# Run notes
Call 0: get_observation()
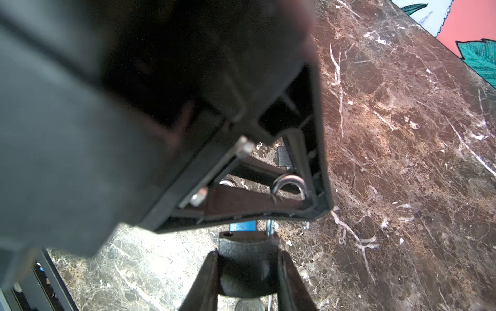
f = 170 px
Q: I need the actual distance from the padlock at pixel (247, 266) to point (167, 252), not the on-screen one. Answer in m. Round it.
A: approximately 0.21 m
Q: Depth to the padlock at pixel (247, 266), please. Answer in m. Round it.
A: approximately 0.08 m
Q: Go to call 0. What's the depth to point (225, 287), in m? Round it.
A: approximately 0.07 m
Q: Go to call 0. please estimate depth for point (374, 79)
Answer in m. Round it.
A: approximately 0.31 m
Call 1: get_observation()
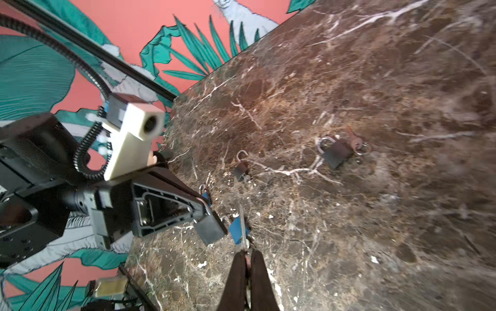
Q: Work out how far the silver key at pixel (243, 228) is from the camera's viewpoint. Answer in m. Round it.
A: approximately 0.32 m
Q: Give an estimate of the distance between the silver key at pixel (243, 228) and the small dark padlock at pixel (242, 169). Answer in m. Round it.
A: approximately 0.11 m
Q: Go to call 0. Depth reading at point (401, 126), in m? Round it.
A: approximately 0.29 m
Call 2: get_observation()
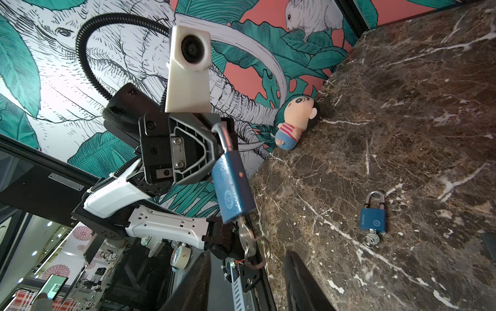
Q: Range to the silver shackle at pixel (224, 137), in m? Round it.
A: approximately 0.11 m
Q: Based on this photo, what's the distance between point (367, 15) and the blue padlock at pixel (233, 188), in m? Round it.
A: approximately 0.80 m
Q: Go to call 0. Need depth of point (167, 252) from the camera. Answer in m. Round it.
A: approximately 0.24 m
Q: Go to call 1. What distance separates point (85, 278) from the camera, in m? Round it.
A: approximately 0.63 m
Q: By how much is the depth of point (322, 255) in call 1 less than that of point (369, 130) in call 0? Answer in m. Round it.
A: 0.05 m
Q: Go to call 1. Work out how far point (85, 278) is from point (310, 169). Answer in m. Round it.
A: approximately 0.86 m
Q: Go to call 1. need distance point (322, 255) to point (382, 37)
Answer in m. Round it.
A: approximately 0.32 m
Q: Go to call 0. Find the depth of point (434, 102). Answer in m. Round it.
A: approximately 0.30 m
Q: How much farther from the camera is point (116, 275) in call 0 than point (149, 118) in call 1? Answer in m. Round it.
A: 0.05 m
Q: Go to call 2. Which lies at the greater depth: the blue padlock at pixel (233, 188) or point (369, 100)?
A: point (369, 100)
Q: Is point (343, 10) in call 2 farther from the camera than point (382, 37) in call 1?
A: yes
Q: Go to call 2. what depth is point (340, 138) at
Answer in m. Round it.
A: approximately 0.46 m
